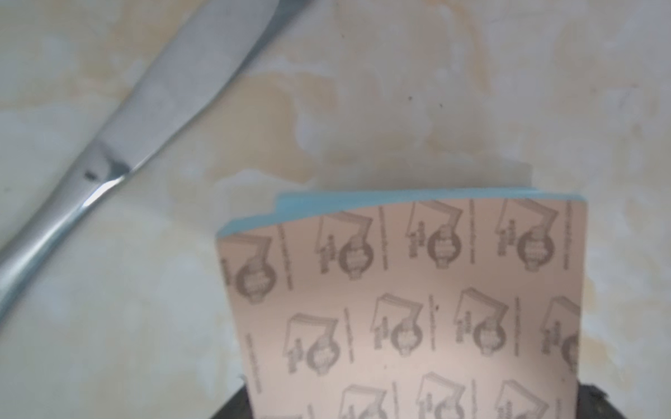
How far back from the lens is the point at column 24, row 341, in cm? A rough figure will do. 14 cm.
How far is the point at column 636, row 313 from me, looking through this camera, in cm? A rough figure will do. 12 cm.
Kindly provide the distance between the point at column 24, row 341 and the point at column 208, row 132. (in cm) A rough figure will do. 9 cm.
